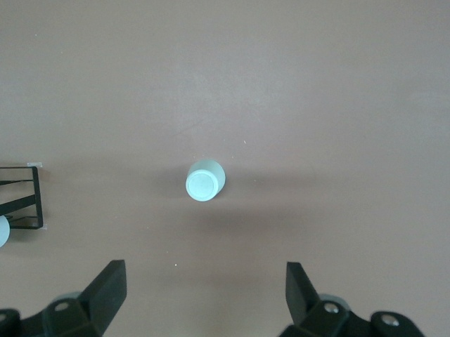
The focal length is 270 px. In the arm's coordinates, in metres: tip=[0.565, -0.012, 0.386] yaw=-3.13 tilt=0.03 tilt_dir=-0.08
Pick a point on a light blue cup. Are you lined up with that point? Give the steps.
Light blue cup: pixel (205, 182)
Going straight down, the gripper lands at: (225, 178)
Offset right in the image ≈ -0.032 m
Offset up in the image ≈ 0.004 m
Image right, in the arm's axes = (cos(yaw), sin(yaw)) = (cos(-3.13), sin(-3.13)) = (-1.000, -0.012)
Image up, in the arm's axes = (-sin(yaw), cos(yaw)) = (0.012, -1.000)
Move = offset right * image right + offset up * image up = -0.032 * (-1.000, -0.012) + 0.004 * (0.012, -1.000) = (0.032, -0.004) m
New position = tip + move = (0.565, -0.012) + (0.032, -0.004) = (0.597, -0.016) m
Distance to move = sqrt(0.032^2 + (-0.004)^2) = 0.032 m
Lined up (within 0.02 m)? 0.032 >= 0.02, so no
